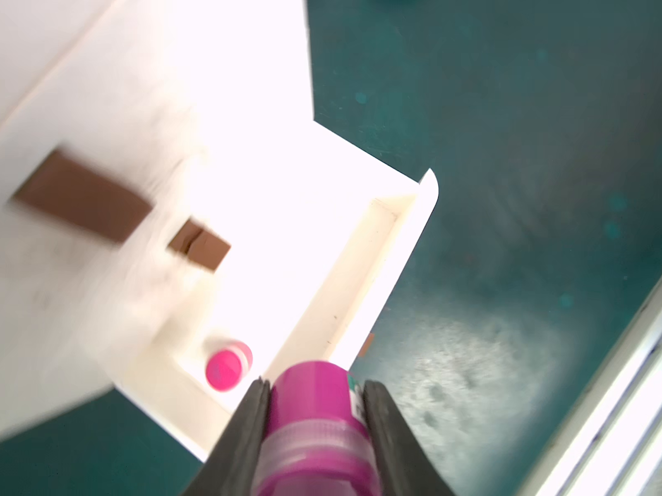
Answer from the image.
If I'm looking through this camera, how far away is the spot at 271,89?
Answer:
0.152 metres
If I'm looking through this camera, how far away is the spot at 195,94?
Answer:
0.105 metres
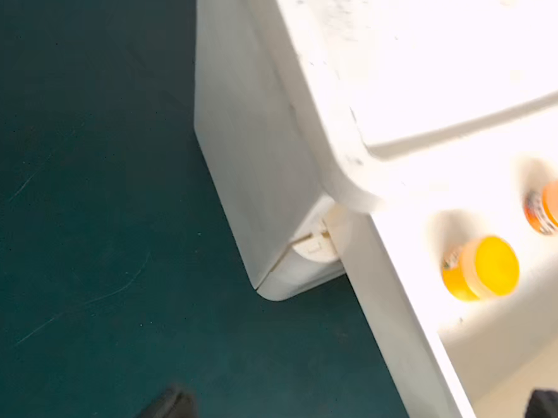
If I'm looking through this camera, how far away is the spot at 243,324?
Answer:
0.383 metres
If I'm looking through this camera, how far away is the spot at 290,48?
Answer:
0.168 metres
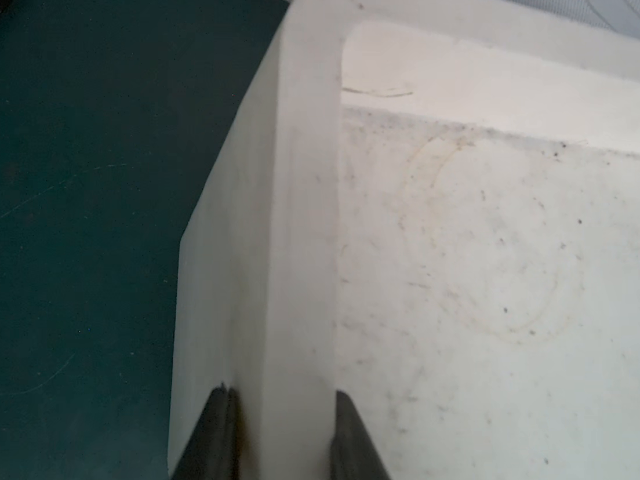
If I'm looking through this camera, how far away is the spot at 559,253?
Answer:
0.147 metres
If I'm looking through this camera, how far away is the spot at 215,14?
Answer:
0.370 metres
